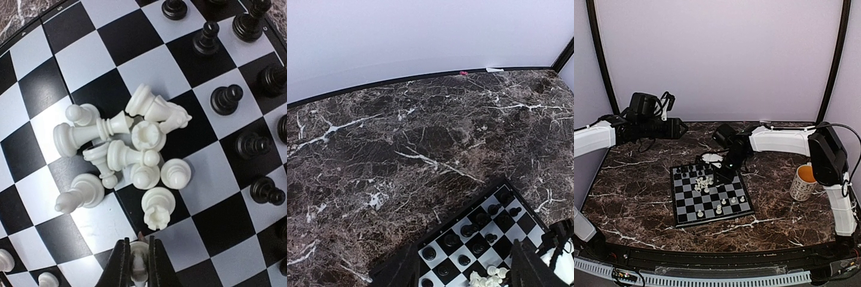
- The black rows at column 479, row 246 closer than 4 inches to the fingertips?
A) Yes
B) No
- B
